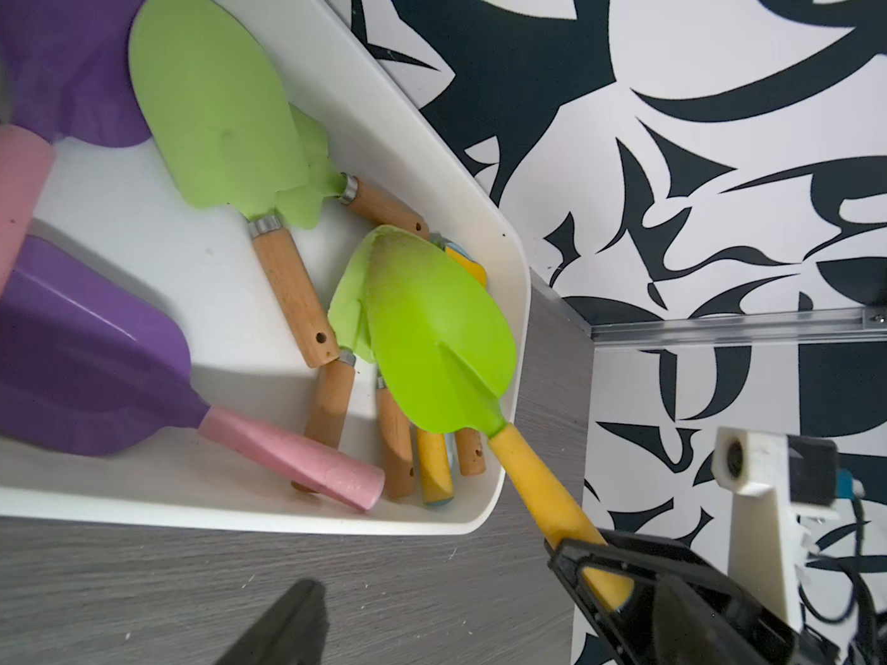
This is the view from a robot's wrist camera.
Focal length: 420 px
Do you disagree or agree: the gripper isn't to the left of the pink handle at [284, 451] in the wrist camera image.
agree

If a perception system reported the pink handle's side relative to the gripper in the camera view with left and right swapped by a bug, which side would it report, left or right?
right

